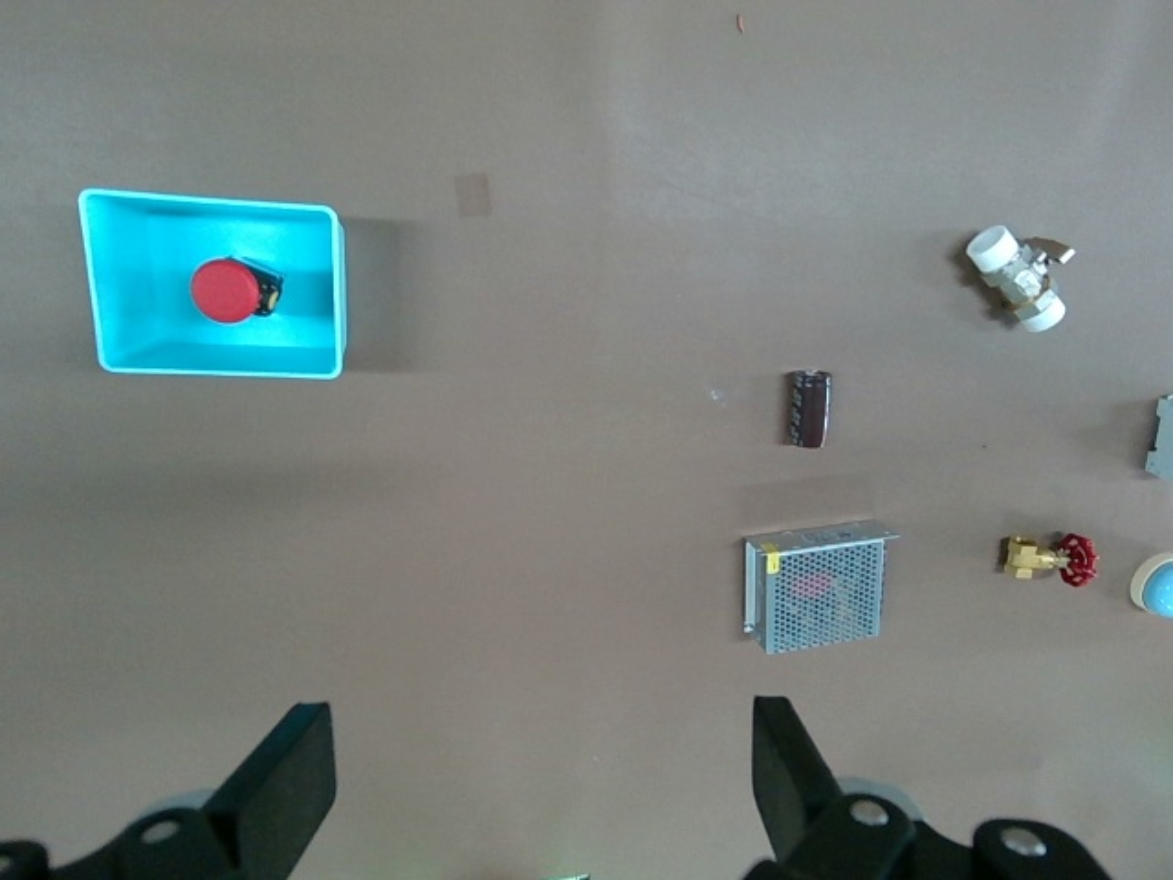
Is the red button too wide to fit between gripper fingers opened all the way to 2 cm? Reply YES or NO.
YES
Using the wrist camera's axes, express the position of the cyan plastic bin near (149, 239) relative to the red button near (226, 292) as left/right, up/down and forward/back distances.
8.0 cm to the left, 4.8 cm up, 5.1 cm forward
